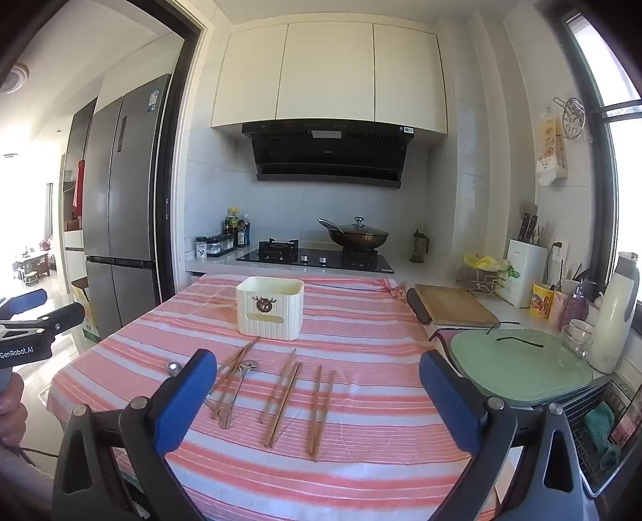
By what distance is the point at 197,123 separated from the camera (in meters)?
0.959

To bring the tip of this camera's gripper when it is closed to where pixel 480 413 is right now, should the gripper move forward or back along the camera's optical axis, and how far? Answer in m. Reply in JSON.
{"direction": "back", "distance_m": 0.068}

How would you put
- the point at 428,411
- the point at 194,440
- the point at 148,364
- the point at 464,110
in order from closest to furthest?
1. the point at 194,440
2. the point at 428,411
3. the point at 148,364
4. the point at 464,110

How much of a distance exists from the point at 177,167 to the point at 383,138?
1.023 m

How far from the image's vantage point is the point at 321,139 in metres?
1.208

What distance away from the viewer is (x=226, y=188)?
1425 millimetres

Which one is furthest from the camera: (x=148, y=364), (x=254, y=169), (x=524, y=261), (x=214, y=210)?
(x=254, y=169)

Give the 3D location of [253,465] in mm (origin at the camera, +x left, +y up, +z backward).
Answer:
(85, -255, -254)

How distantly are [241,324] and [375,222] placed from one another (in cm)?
115.2

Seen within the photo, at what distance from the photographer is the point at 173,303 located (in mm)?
749

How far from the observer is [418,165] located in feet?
4.460

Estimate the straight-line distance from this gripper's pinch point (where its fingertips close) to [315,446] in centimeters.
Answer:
27.2

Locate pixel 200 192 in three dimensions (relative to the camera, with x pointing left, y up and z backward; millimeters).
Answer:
(614, 444, -1146)

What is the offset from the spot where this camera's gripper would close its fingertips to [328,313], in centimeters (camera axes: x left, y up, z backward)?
(-3.6, -7.7, -64.1)

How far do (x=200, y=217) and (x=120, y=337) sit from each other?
849 mm

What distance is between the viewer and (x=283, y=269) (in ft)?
3.446

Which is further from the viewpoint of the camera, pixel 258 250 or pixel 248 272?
pixel 258 250

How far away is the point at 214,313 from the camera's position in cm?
70.3

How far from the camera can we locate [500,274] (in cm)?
78.7

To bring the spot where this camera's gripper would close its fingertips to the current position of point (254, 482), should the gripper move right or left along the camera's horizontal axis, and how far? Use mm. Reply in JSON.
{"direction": "left", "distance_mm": 80}

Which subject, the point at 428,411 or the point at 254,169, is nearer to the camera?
the point at 428,411

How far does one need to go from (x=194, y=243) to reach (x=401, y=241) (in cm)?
121.8

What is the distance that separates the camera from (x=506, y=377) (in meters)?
0.328

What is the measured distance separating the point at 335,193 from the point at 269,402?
1.340m

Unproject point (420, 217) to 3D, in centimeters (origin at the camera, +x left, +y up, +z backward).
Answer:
(-65.9, 38.2, -143.9)

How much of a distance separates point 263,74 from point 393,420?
5.057 ft

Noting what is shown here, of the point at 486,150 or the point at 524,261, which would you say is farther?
the point at 486,150
